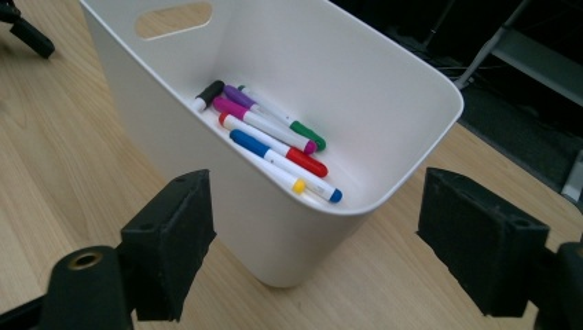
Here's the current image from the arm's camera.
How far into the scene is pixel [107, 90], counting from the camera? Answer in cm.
~35 centimetres
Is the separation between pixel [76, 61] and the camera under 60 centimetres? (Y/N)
Y
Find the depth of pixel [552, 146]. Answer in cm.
~171 centimetres
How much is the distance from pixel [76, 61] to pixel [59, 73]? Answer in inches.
~1 inch
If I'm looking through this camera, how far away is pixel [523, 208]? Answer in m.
~0.38 metres
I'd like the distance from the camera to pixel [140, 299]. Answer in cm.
~7 centimetres
